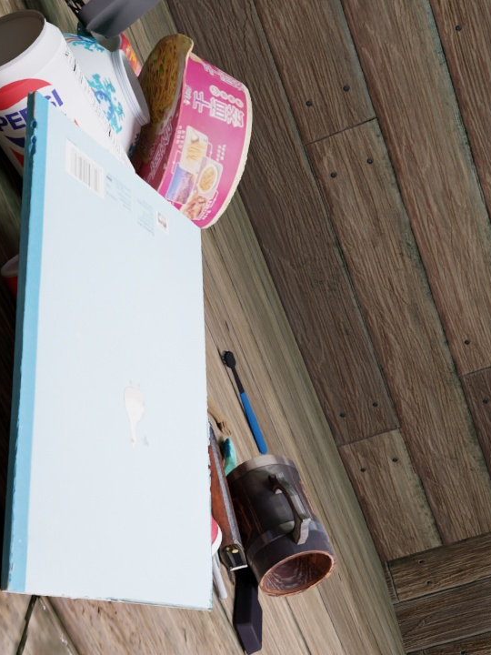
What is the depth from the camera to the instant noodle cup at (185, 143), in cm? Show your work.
Edges: (191, 39), (193, 221)
Actual size across the line of sight ≈ 16.5 cm
Size in pixels = √((193 - 191)² + (221 - 39)²) = 182 px
Focal length ≈ 830 px
Depth = focal length × actual size / size in pixels = 830 × 16.5 / 182 = 75.2 cm
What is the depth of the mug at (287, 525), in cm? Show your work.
Edges: (248, 460), (306, 590)
Actual size across the line of sight ≈ 13.3 cm
Size in pixels = √((306 - 248)² + (590 - 460)²) = 142 px
Depth = focal length × actual size / size in pixels = 830 × 13.3 / 142 = 77.7 cm
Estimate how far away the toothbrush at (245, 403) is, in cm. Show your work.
Edges: (224, 350), (267, 454)
Actual size across the line of sight ≈ 15.7 cm
Size in pixels = √((267 - 224)² + (454 - 350)²) = 113 px
Depth = focal length × actual size / size in pixels = 830 × 15.7 / 113 = 115.3 cm
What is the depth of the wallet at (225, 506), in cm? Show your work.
Edges: (210, 425), (240, 569)
Actual size across the line of sight ≈ 13.3 cm
Size in pixels = √((240 - 210)² + (569 - 425)²) = 147 px
Depth = focal length × actual size / size in pixels = 830 × 13.3 / 147 = 75.1 cm
